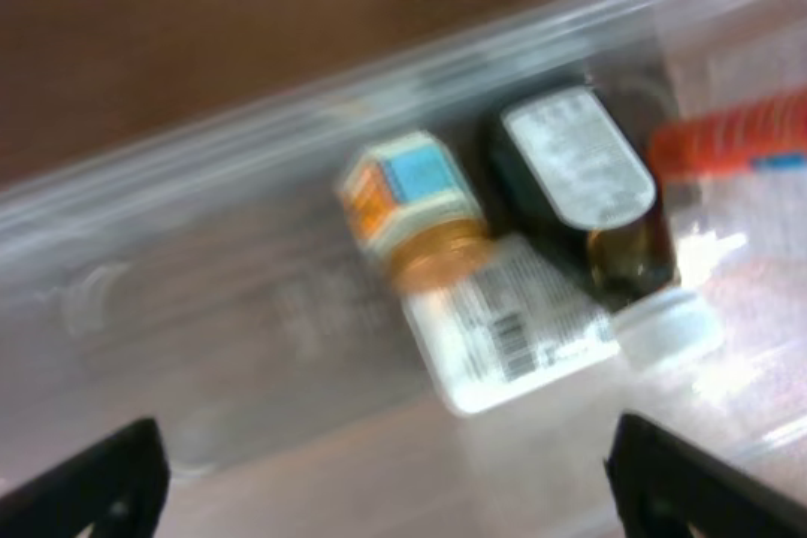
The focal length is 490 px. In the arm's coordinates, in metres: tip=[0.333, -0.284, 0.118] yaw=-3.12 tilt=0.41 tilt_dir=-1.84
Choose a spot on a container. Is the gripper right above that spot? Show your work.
Container: at (154, 286)
Where the gripper would land: (355, 326)
Offset right in the image ≈ -0.085 m
Offset up in the image ≈ 0.019 m
Image right, in the arm's axes = (cos(yaw), sin(yaw)) = (cos(-3.12), sin(-3.12)) = (-1.000, -0.022)
Image up, in the arm's axes = (-sin(yaw), cos(yaw)) = (0.022, -1.000)
Move = offset right * image right + offset up * image up = -0.085 * (-1.000, -0.022) + 0.019 * (0.022, -1.000) = (0.085, -0.017) m
Goal = tip + move = (0.333, -0.284) + (0.085, -0.017) = (0.418, -0.301) m
Length of the move = sqrt(0.085^2 + (-0.017)^2) = 0.087 m
Lined up (within 0.02 m)? 0.087 >= 0.02, so no
